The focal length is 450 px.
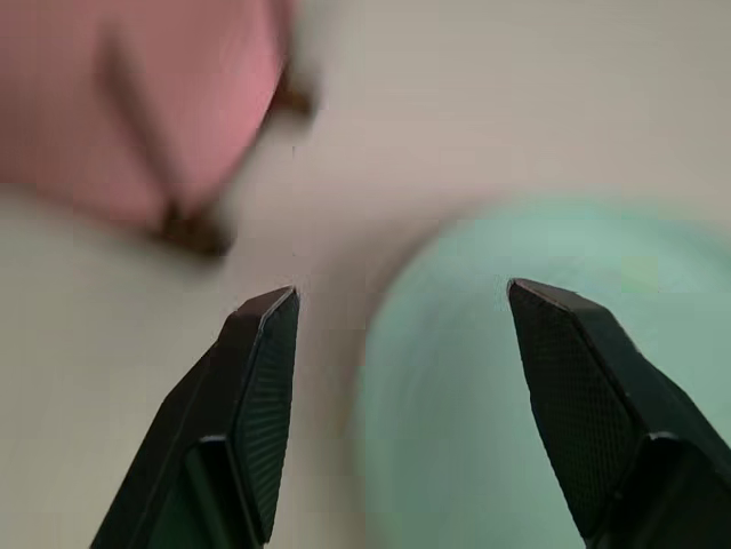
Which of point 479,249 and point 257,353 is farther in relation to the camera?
point 479,249

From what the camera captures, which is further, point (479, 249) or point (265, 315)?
point (479, 249)

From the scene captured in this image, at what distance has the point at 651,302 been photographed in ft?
0.592

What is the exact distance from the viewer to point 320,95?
23.7 cm

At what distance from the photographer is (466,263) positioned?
0.178 metres

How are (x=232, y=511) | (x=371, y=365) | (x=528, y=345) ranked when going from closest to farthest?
(x=232, y=511) → (x=528, y=345) → (x=371, y=365)

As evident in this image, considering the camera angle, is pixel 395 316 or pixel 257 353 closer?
pixel 257 353

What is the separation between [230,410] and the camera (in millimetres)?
61

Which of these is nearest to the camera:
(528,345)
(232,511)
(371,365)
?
(232,511)

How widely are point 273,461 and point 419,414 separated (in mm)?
82

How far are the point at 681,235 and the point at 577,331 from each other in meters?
0.168

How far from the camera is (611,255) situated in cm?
19.0

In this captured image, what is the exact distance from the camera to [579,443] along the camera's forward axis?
0.231 feet

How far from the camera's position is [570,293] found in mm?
86

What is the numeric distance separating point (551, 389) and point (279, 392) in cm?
4.8

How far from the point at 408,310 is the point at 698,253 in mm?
132

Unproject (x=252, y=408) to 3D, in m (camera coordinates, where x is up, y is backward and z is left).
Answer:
(-0.020, -0.066, 0.016)

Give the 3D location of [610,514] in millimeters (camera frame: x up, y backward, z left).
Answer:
(-34, -64, -36)

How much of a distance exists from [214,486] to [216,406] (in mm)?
11

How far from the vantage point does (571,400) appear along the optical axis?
7.3 cm

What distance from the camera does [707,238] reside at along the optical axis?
0.197 metres

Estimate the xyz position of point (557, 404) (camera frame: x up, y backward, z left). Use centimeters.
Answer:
(-2.3, -7.8, -3.4)
